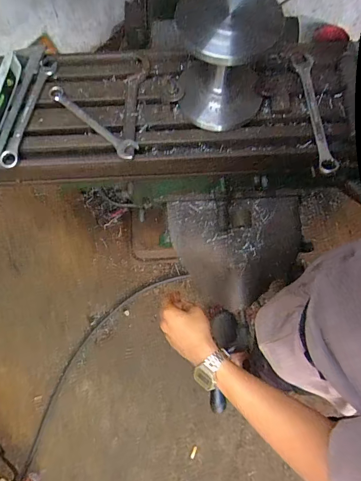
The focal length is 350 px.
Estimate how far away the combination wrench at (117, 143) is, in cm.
66.0
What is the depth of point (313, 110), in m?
0.665
